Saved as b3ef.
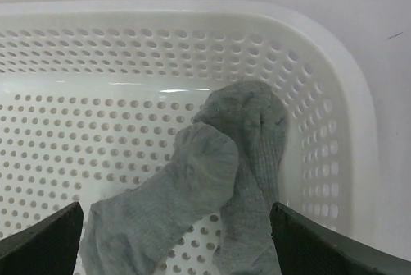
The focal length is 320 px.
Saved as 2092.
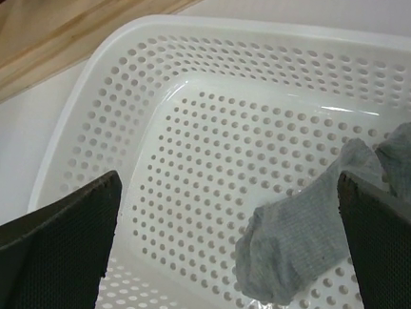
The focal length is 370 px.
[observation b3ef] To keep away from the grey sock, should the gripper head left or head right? right
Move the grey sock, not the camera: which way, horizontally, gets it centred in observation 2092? left
